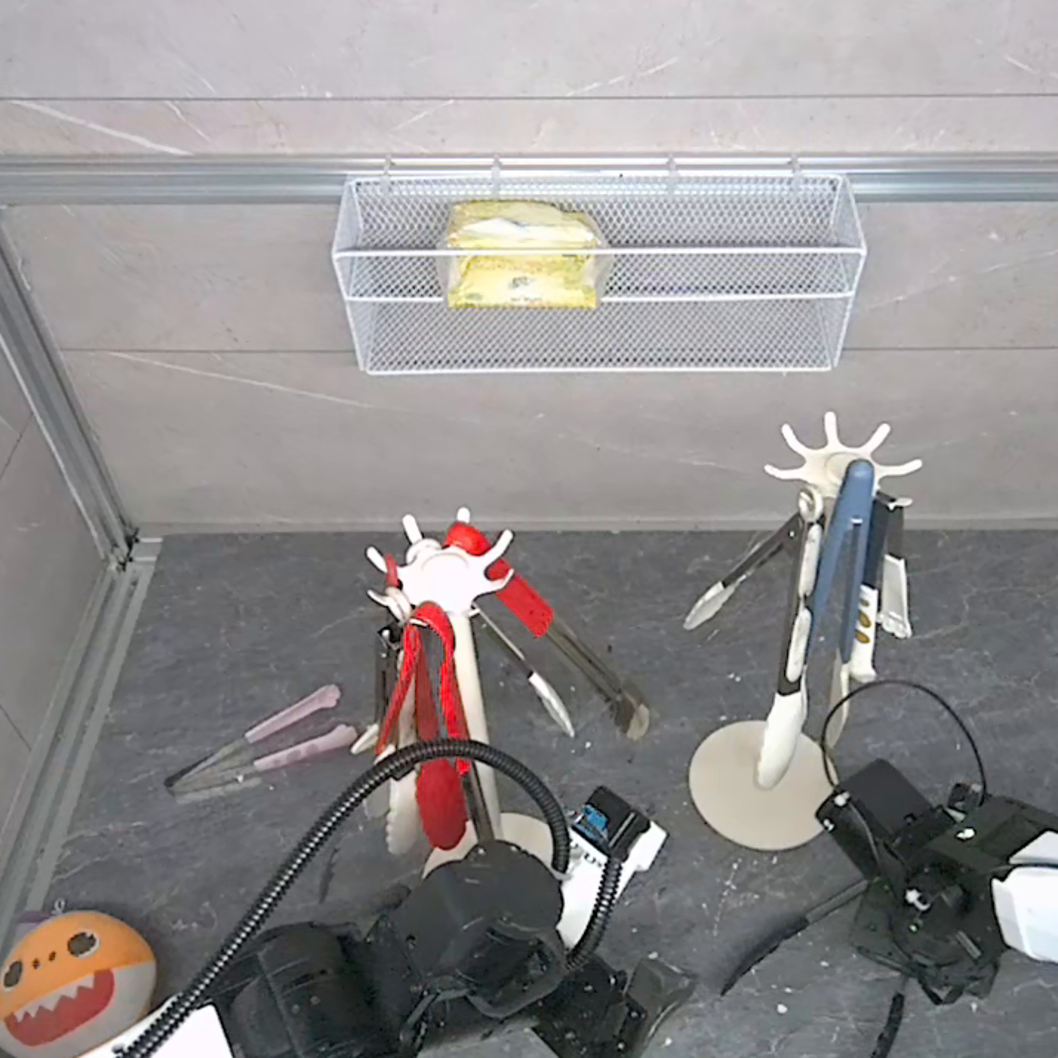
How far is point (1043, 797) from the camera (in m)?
1.015
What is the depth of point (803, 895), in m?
0.949
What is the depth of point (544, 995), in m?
0.536
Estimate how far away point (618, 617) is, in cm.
115.5
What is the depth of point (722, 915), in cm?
94.0
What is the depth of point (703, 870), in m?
0.966
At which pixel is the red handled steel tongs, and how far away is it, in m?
(540, 620), 0.750 m
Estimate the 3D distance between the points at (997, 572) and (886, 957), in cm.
56.7
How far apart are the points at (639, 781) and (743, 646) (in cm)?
19.8
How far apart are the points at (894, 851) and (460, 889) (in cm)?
31.7
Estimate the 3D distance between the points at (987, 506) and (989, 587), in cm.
12.5
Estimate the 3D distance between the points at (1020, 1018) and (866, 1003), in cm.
12.4
